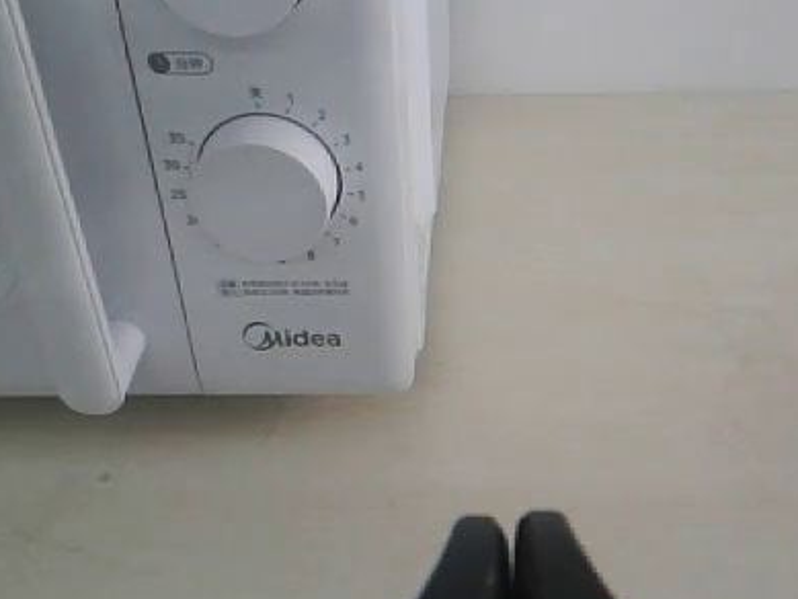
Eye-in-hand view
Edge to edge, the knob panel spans 1.8 in.
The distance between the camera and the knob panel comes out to 12.5 in.
